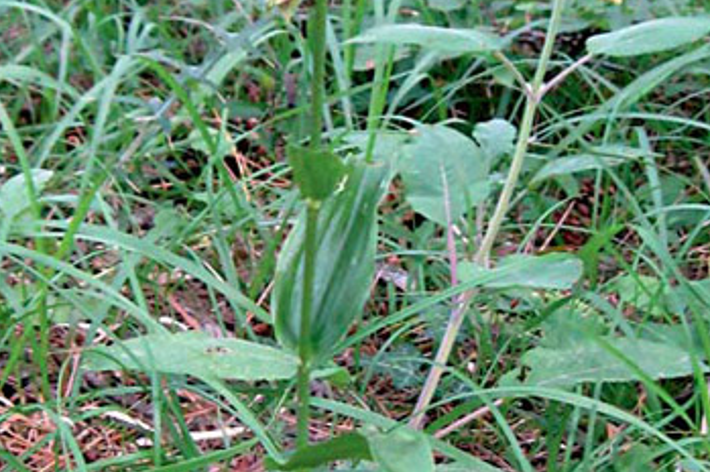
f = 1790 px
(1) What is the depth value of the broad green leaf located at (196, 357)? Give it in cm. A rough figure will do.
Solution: 63
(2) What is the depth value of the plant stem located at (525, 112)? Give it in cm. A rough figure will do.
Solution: 80
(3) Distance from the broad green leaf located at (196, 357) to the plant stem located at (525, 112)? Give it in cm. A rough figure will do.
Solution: 24
